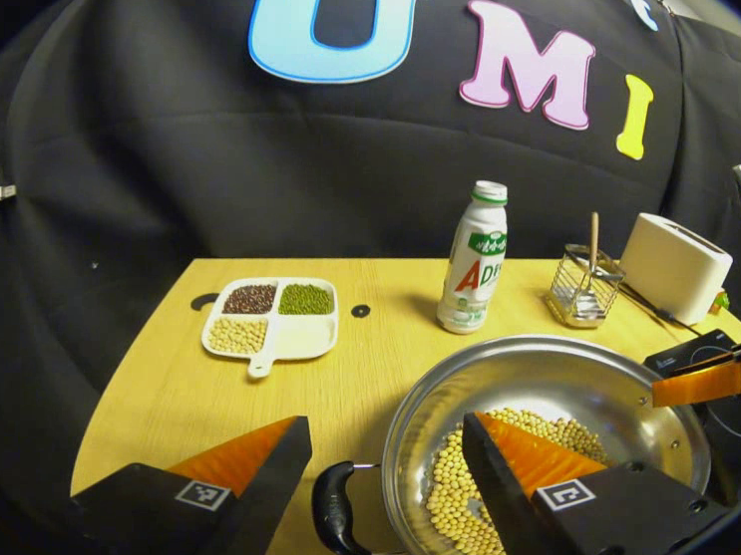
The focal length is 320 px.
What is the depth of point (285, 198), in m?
0.51
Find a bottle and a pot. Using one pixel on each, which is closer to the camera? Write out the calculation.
Bottle: pixel (478, 250), depth ≈ 32.7 cm
Pot: pixel (557, 377), depth ≈ 26.6 cm
Comparison: 26.6 < 32.7
Closer to the camera: pot
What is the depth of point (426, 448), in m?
0.22
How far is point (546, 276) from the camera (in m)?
0.55
